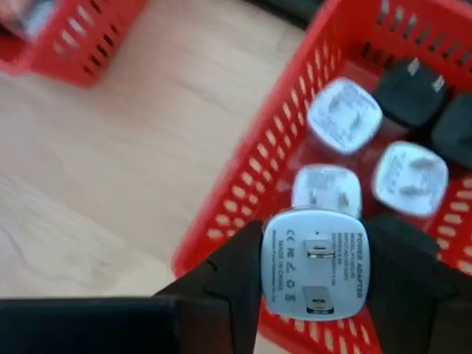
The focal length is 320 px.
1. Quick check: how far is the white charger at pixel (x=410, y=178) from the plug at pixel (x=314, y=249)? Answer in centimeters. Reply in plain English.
Close to 7.2 centimetres.
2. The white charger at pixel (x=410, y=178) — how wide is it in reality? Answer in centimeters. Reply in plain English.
Close to 3.0 centimetres.
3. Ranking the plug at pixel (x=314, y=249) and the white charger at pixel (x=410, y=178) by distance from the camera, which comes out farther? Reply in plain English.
Farther: the white charger
